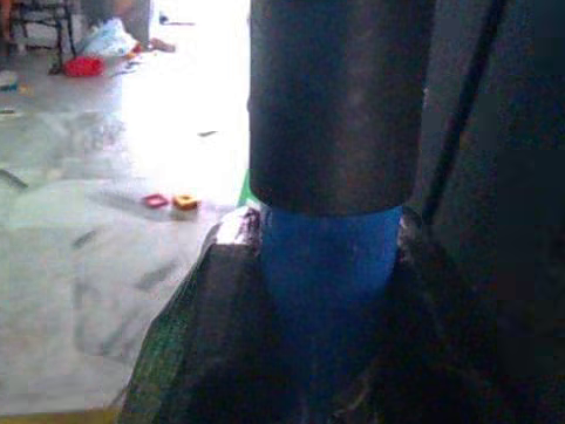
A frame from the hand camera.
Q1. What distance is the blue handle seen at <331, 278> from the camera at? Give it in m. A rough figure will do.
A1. 0.07 meters

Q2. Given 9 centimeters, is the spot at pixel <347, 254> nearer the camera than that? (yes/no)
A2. yes

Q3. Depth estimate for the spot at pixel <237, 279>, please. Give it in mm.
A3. 70 millimeters

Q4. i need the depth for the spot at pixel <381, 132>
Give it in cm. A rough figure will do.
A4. 6 centimeters

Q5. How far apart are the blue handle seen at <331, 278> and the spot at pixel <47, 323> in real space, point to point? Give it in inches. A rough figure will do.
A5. 45 inches

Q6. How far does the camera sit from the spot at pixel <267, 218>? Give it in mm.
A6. 67 millimeters

